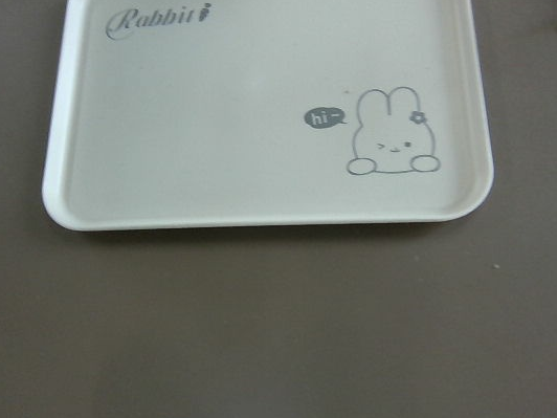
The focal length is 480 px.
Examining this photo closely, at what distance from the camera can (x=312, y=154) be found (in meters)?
0.334

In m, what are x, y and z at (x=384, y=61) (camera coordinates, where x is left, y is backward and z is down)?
(-0.075, -0.345, -0.105)

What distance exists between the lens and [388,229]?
0.312 m

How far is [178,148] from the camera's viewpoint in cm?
35.1

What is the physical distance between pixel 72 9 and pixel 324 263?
28.8 centimetres

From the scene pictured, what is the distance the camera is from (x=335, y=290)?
306mm

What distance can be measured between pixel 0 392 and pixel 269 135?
251mm

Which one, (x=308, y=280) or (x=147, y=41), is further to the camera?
(x=147, y=41)

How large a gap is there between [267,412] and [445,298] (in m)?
0.128

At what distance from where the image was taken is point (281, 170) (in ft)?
1.096

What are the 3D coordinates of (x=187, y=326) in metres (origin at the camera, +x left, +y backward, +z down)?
(0.059, -0.314, 0.076)

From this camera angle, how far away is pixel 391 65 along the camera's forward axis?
34.3 centimetres

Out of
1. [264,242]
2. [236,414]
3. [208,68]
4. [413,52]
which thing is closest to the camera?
[236,414]

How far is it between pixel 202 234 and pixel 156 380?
0.098 metres

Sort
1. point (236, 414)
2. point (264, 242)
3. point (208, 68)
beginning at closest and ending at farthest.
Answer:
point (236, 414), point (264, 242), point (208, 68)

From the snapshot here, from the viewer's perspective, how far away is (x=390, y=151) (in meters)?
0.325

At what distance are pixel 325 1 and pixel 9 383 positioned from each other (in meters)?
0.351

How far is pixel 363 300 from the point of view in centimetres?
30.2

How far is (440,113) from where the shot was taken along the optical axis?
32.7cm

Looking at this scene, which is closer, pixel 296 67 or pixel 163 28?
pixel 296 67

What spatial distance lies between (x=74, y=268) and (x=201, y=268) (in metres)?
0.092

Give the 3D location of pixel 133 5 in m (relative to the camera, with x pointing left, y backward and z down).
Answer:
(0.118, -0.394, -0.165)
